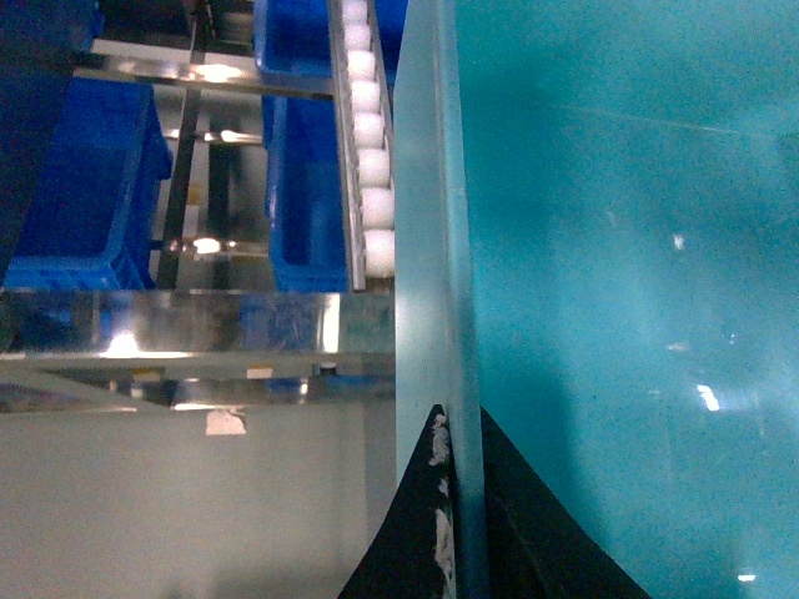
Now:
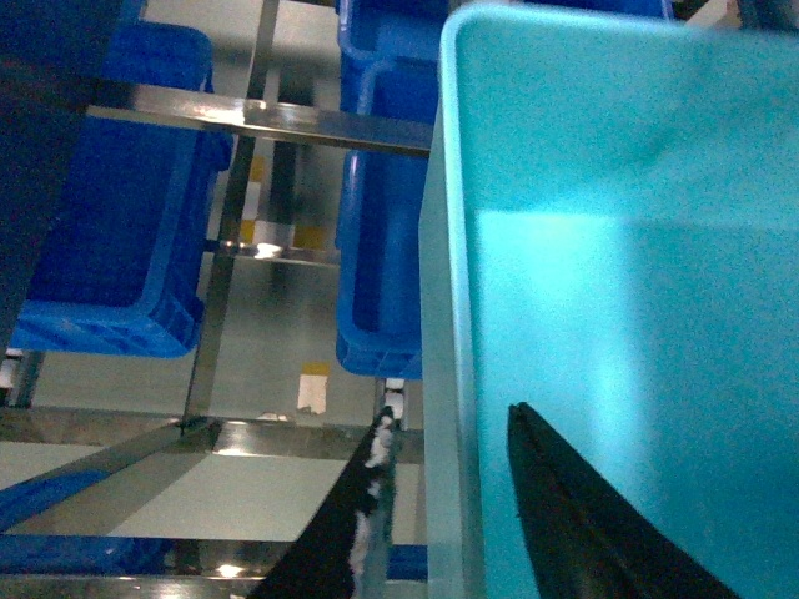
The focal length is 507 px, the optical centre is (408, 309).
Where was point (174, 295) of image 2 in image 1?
[131, 258]
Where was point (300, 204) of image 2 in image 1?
[235, 221]
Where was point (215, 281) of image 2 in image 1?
[163, 266]
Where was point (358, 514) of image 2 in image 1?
on the gripper
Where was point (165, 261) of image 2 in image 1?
[123, 224]
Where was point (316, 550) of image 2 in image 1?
on the gripper
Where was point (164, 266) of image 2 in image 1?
[122, 227]
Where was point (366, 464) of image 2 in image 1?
on the gripper
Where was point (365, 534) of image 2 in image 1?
on the gripper
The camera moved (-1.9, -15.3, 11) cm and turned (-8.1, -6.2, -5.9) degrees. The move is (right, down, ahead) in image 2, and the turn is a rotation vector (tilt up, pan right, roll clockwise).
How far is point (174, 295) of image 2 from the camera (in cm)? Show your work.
Match in image 1: (131, 258)
Lens distortion: small
With the camera's turn undone = (131, 258) rotated by (8.1, 6.2, 5.9) degrees = (202, 164)
Disparity in y = 164 - 295 = -131 px
Pixels from centre = 164 - 309 = -145 px
Depth = (focal length * move down - pixels from centre * move ahead) / disparity = (507 * (-15.3) - (-145) * 11) / (-131) = (-7757.1 - (-1595)) / (-131) = -6162.1 / (-131) = 47.0 cm
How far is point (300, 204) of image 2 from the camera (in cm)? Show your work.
Match in image 1: (235, 221)
Lens distortion: small
With the camera's turn undone = (235, 221) rotated by (8.1, 6.2, 5.9) degrees = (303, 134)
Disparity in y = 134 - 204 = -70 px
Pixels from centre = 134 - 309 = -175 px
Depth = (focal length * move down - pixels from centre * move ahead) / disparity = (507 * (-15.3) - (-175) * 11) / (-70) = (-7757.1 - (-1925)) / (-70) = -5832.1 / (-70) = 83.3 cm
